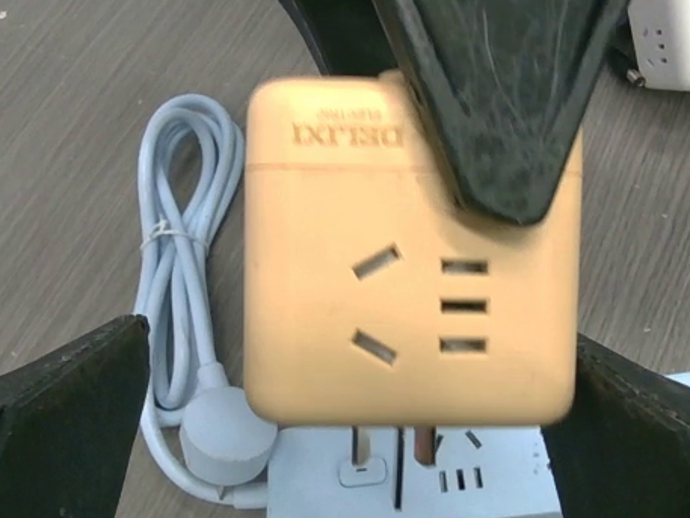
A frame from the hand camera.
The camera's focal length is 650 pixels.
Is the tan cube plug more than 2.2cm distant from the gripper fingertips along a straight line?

yes

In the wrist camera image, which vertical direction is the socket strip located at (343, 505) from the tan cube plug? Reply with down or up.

down

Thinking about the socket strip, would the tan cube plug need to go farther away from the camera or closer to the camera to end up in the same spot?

farther

